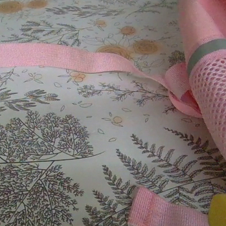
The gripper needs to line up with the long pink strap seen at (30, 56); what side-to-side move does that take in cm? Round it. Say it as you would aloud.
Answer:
left: five centimetres
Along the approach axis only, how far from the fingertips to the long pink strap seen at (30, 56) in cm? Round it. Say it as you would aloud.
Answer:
nineteen centimetres
